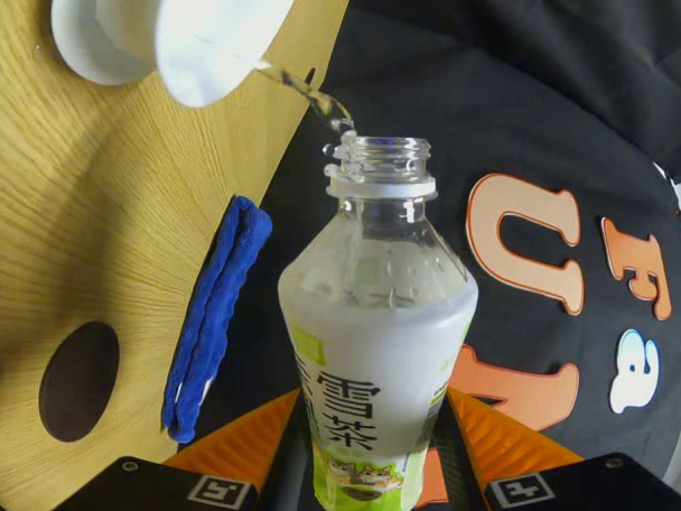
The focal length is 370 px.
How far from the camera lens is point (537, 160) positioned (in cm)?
62.0

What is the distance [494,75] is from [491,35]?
117 mm

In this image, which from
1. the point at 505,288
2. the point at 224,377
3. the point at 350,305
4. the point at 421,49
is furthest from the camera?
the point at 421,49

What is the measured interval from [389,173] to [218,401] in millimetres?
455

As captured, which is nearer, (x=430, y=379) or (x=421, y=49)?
(x=430, y=379)

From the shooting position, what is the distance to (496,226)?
56.3 cm

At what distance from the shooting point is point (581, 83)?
0.651 m

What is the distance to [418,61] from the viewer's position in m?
0.628

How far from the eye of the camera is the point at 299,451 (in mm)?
105

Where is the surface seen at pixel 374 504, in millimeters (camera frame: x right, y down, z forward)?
(11, 113, 110)

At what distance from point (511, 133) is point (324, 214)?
16.79 inches

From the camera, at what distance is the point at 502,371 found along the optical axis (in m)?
0.465

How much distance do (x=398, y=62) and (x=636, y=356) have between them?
86.6cm

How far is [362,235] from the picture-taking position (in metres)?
0.085

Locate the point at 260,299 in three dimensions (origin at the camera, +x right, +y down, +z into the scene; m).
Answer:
(-0.109, 0.069, 0.476)

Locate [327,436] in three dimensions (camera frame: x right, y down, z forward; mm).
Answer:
(-5, 64, 99)

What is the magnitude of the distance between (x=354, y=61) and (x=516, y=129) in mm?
368

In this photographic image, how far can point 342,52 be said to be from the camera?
2.013 feet

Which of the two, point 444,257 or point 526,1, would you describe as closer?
point 444,257

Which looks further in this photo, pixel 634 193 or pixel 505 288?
pixel 634 193

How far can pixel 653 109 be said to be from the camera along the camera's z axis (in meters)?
0.627

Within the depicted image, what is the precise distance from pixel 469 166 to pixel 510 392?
0.438 m

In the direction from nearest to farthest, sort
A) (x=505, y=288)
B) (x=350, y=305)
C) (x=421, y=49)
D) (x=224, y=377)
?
1. (x=350, y=305)
2. (x=224, y=377)
3. (x=505, y=288)
4. (x=421, y=49)
